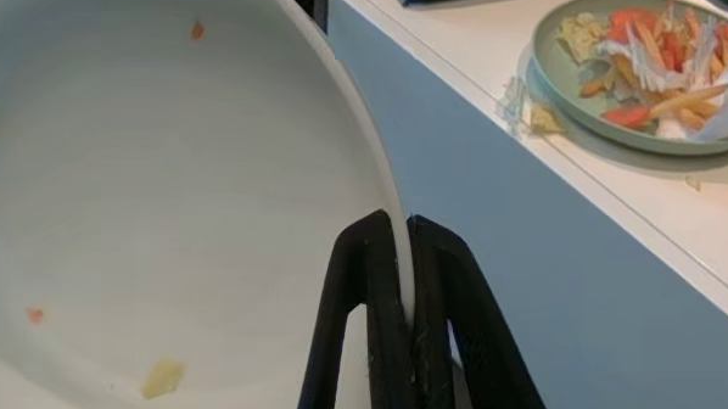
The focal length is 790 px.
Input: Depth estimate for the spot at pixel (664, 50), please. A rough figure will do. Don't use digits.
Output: sixty-four centimetres
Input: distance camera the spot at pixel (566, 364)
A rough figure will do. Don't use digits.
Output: sixty-six centimetres
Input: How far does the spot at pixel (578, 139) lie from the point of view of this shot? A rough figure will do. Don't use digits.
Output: sixty centimetres
